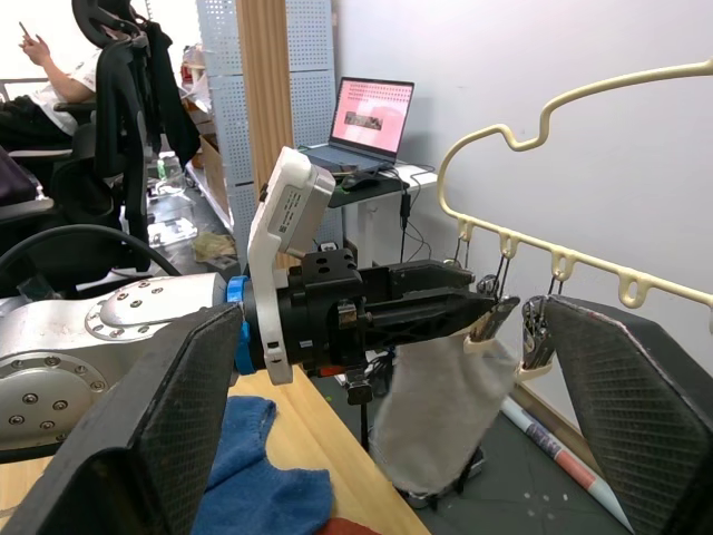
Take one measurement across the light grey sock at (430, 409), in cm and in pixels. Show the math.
True span ≈ 7.9 cm
Edge pixels: (387, 395), (488, 428)
Span in the image = √((488 - 387)² + (428 - 395)²) = 106 px
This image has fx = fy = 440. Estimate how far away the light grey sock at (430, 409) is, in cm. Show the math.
Depth = focal length · true span / span in the image = 440 · 7.9 / 106 = 32.8 cm
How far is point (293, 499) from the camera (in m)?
0.35
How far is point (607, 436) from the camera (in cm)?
8.0
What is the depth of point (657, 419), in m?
0.07
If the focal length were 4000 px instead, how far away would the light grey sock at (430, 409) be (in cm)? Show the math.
Depth = focal length · true span / span in the image = 4000 · 7.9 / 106 = 298.1 cm
